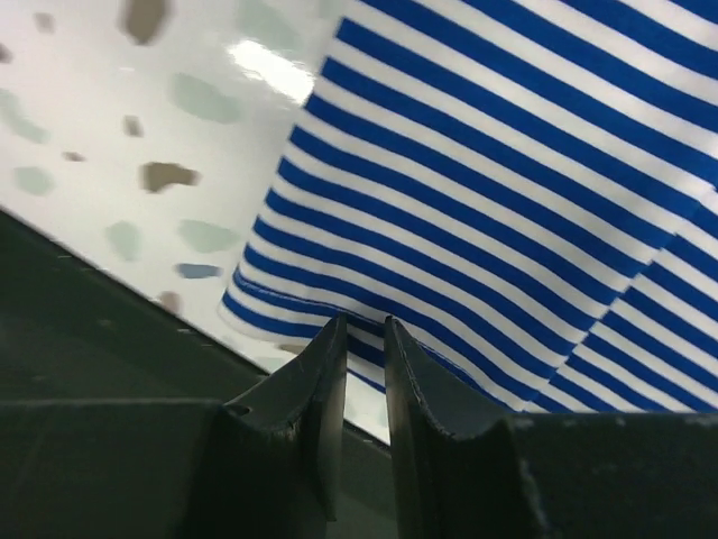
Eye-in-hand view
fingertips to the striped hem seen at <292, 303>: 27 millimetres.
